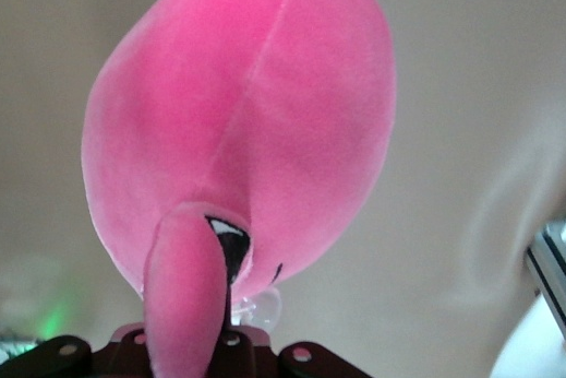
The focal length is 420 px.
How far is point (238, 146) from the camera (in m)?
0.147
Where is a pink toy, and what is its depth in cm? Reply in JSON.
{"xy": [239, 113], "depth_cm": 14.9}
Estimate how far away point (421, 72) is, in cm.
44.5
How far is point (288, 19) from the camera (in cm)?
16.3
